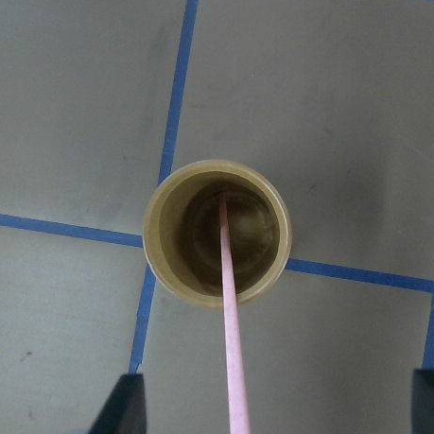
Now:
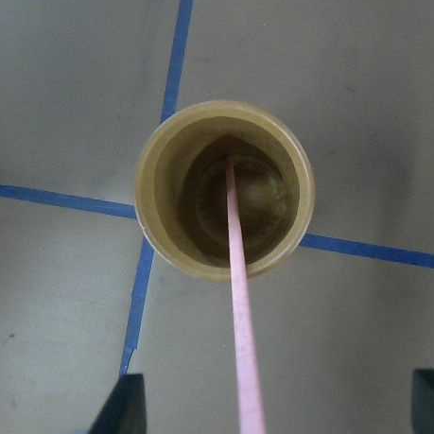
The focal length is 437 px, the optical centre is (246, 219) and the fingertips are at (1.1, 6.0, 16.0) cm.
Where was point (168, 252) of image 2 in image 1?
[171, 284]
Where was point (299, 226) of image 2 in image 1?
[279, 262]
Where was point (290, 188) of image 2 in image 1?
[275, 222]
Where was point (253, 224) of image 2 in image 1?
[244, 252]
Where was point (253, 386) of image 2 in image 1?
[241, 395]
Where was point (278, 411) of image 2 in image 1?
[268, 416]
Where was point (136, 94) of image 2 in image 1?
[139, 136]
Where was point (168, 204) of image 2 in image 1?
[171, 241]
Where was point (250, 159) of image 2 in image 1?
[240, 194]
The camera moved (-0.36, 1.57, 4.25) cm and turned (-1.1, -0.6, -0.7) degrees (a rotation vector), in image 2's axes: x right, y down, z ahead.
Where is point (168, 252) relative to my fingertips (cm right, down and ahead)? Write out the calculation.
In image 1: (171, 284)
Lens distortion: small
Corrected for the turn = (171, 284) rotated by (1.1, 0.6, 0.7) degrees = (175, 274)
Shift in y = 274 − 252 = 22 px
Pixels from centre = 274 − 219 = 55 px
Depth = (focal length × move down − pixels from centre × move ahead) ÷ shift = (437 × 1.57 − 55 × 4.25) ÷ 22 = (686.09 − 233.75) ÷ 22 = 452.34 ÷ 22 = 20.6 cm
Right of the camera = (x − centre x) × depth ÷ focal length = (168 − 246) × 20.6 ÷ 437 = -3.7 cm
Down from the camera = (y − centre y) × depth ÷ focal length = (252 − 219) × 20.6 ÷ 437 = 1.6 cm
From the fingertips = (right, down, depth) − fingertips = (-3.7, 1.6, 20.6) − (1.1, 6.0, 16.0) = (-4.8, -4.4, 4.6) cm
Between the fingers? no
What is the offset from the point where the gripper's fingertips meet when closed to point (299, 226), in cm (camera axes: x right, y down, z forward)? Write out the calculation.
In image 1: (279, 262)
Lens distortion: small
Corrected for the turn = (279, 262) rotated by (1.1, 0.6, 0.7) degrees = (283, 254)
Shift in y = 254 − 226 = 28 px
Pixels from centre = 254 − 219 = 35 px
Depth = (focal length × move down − pixels from centre × move ahead) ÷ shift = (437 × 1.57 − 35 × 4.25) ÷ 28 = (686.09 − 148.75) ÷ 28 = 537.34 ÷ 28 = 19.2 cm
Right of the camera = (x − centre x) × depth ÷ focal length = (299 − 246) × 19.2 ÷ 437 = 2.3 cm
Down from the camera = (y − centre y) × depth ÷ focal length = (226 − 219) × 19.2 ÷ 437 = 0.3 cm
From the fingertips = (right, down, depth) − fingertips = (2.3, 0.3, 19.2) − (1.1, 6.0, 16.0) = (1.2, -5.7, 3.2) cm
Between the fingers? no
